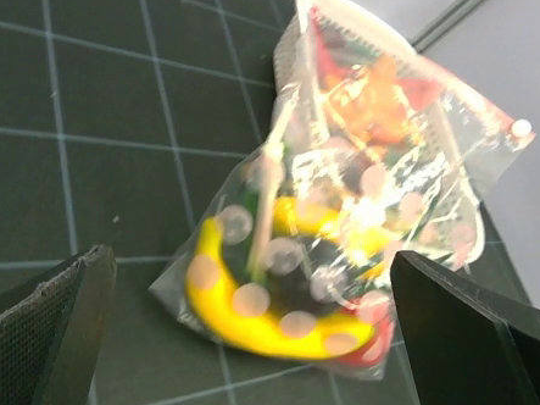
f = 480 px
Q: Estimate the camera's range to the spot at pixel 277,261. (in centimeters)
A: 32.5 centimeters
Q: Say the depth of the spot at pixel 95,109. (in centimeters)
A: 41.3 centimeters
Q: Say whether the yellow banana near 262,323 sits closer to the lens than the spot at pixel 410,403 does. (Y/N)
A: Y
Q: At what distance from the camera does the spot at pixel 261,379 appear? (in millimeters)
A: 387 millimeters
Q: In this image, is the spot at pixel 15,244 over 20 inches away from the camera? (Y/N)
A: N
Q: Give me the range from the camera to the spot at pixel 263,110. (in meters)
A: 0.553 meters
